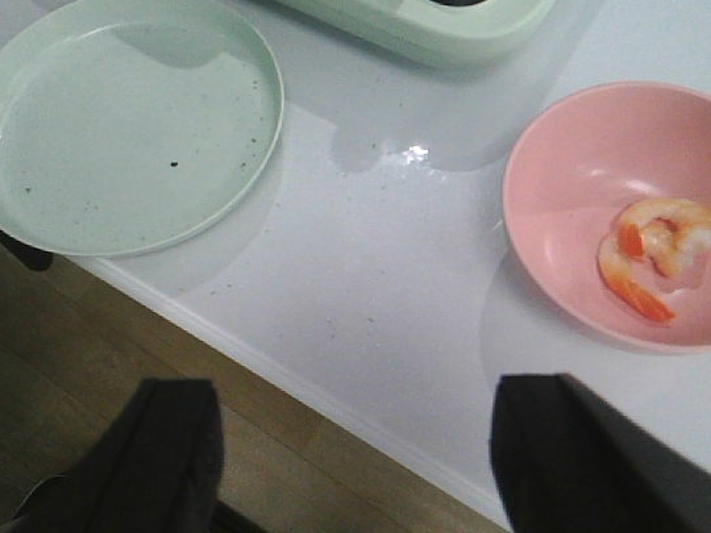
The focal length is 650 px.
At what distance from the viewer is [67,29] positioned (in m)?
0.405

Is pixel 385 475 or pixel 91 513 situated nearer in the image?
pixel 91 513

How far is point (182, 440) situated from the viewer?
0.298 ft

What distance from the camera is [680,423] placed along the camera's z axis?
12.30 inches

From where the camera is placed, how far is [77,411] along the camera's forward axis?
1.125 metres

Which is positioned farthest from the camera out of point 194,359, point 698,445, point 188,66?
point 194,359

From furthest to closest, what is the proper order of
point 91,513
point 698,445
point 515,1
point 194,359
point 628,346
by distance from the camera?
point 194,359 → point 515,1 → point 698,445 → point 628,346 → point 91,513

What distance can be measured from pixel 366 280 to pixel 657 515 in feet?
0.884

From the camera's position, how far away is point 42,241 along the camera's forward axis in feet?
1.133

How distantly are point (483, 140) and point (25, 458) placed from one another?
1035 mm

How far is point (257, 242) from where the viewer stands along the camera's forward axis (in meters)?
0.354

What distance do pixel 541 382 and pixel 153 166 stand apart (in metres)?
0.308

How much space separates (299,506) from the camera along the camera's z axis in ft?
3.422

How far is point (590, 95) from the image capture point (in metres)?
0.316

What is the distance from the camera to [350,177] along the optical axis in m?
0.370

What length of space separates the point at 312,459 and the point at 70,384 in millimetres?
451

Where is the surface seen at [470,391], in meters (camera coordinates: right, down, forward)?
(0.056, 0.061, 0.321)

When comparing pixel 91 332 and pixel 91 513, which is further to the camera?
pixel 91 332

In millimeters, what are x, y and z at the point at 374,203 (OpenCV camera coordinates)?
(11, -36, 363)

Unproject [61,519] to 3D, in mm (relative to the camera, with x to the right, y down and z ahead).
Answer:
(-34, 29, 76)

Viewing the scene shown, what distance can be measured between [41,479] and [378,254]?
976 mm

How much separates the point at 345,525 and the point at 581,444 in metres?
1.007

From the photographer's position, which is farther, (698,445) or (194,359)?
(194,359)
